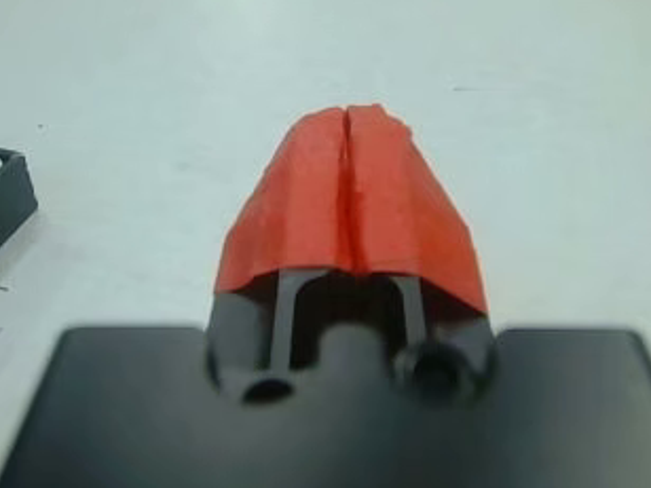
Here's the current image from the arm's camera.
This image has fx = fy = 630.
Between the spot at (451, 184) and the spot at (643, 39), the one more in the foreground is the spot at (451, 184).
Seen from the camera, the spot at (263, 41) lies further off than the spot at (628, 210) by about 83 millimeters.
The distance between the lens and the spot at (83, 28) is 289 millimeters.
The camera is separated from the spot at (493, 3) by 327 millimeters.
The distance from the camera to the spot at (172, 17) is 300 millimeters.
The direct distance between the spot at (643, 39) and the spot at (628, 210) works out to 147 millimeters.
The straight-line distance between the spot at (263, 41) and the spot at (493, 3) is 132 millimeters.
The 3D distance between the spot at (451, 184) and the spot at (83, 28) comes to 193 millimeters.
